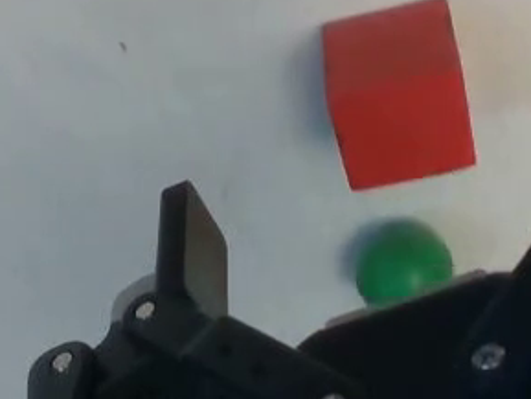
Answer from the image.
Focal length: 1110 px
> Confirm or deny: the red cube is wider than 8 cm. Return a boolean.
false
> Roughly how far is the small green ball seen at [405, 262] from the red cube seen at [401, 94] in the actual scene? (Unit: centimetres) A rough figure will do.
10 cm
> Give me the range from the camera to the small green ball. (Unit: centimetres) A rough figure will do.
49 cm
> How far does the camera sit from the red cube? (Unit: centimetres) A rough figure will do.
40 cm
